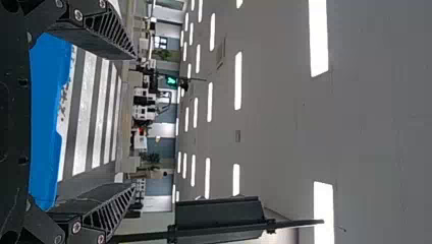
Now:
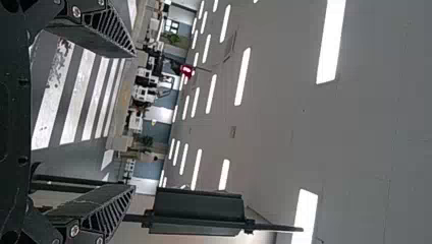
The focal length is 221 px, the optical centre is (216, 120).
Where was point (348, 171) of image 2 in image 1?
[357, 156]
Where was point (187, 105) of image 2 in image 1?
[188, 116]
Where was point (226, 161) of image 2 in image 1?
[236, 166]
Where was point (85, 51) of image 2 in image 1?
[83, 82]
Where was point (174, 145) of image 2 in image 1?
[181, 158]
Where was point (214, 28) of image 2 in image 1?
[202, 38]
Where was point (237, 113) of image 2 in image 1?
[239, 117]
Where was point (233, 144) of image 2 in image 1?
[240, 148]
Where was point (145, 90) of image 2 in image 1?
[144, 109]
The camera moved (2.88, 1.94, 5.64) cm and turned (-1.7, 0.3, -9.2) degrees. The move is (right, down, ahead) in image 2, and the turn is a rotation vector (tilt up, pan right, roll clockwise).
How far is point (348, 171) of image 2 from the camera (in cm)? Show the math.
In image 1: (357, 156)
Lens distortion: small
Without the rotation = (357, 156) rotated by (1.7, -0.3, 9.2) degrees = (348, 171)
Disparity in x = 348 - 348 = 0 px, too small to triangulate
Depth: about 186.9 cm
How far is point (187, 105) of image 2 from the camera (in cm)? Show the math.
In image 1: (188, 116)
Lens distortion: small
Without the rotation = (188, 116) rotated by (1.7, -0.3, 9.2) degrees = (188, 105)
Disparity in x = 188 - 187 = 1 px, too small to triangulate
Depth: about 935.9 cm
